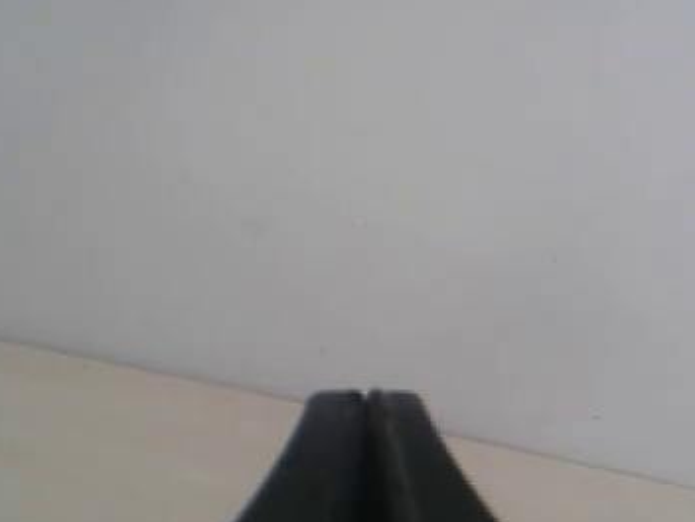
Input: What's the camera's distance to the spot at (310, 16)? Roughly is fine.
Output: The camera is 0.63 m from the spot at (310, 16).
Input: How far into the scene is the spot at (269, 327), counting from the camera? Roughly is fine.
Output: Roughly 0.73 m from the viewpoint.
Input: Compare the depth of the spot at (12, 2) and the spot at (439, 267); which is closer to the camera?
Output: The spot at (12, 2) is closer to the camera.
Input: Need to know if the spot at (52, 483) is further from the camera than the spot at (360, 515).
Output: Yep.
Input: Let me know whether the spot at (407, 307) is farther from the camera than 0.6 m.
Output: Yep.
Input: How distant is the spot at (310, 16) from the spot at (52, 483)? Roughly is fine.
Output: Somewhere around 0.32 m.
